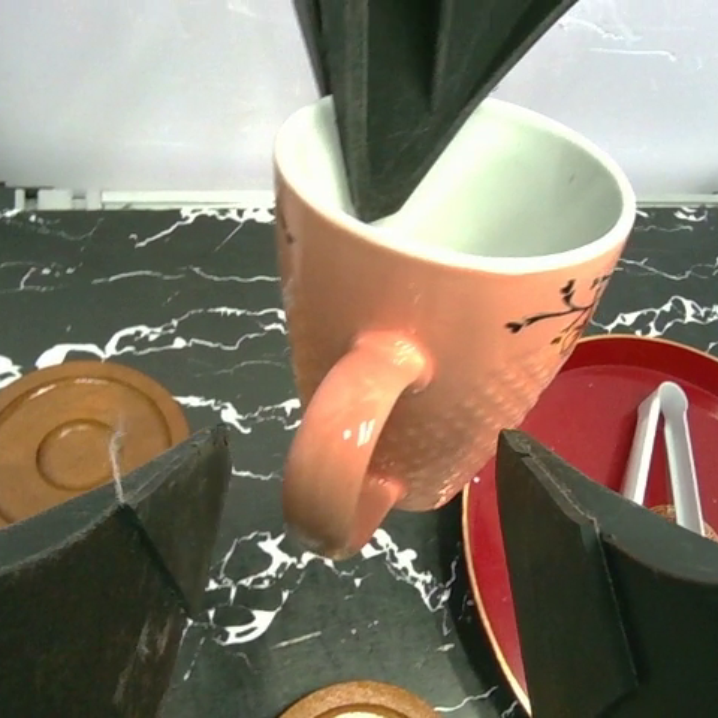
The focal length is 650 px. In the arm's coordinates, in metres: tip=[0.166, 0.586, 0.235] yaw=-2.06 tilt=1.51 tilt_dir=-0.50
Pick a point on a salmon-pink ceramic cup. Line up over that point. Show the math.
Salmon-pink ceramic cup: pixel (440, 298)
Going straight down, the gripper lands at: (357, 442)
Gap right in the image: about 0.007 m
Gap up in the image: about 0.008 m
Image right, in the arm's axes = (cos(yaw), sin(yaw)) = (cos(-2.06), sin(-2.06)) = (-0.470, -0.883)
Image up, in the arm's axes = (-sin(yaw), cos(yaw)) = (0.883, -0.470)
Move = gap right * image right + gap up * image up = 0.007 * (-0.470, -0.883) + 0.008 * (0.883, -0.470) = (0.004, -0.010) m
Target = tip + move = (0.166, 0.586) + (0.004, -0.010) = (0.170, 0.576) m
Length of the move = sqrt(0.004^2 + (-0.010)^2) = 0.011 m
Lined up to begin with (within 0.02 m)? 0.011 < 0.02, so yes
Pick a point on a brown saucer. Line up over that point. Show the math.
Brown saucer: pixel (44, 425)
Going straight down, the gripper lands at: (357, 442)
Gap right in the image: about -0.126 m
Gap up in the image: about 0.098 m
Image right, in the arm's axes = (cos(yaw), sin(yaw)) = (cos(-2.06), sin(-2.06)) = (-0.470, -0.883)
Image up, in the arm's axes = (-sin(yaw), cos(yaw)) = (0.883, -0.470)
Move = gap right * image right + gap up * image up = -0.126 * (-0.470, -0.883) + 0.098 * (0.883, -0.470) = (0.146, 0.065) m
Target = tip + move = (0.166, 0.586) + (0.146, 0.065) = (0.312, 0.651) m
Length of the move = sqrt(0.146^2 + 0.065^2) = 0.160 m
Lined up to begin with (within 0.02 m)? 0.160 >= 0.02, so no
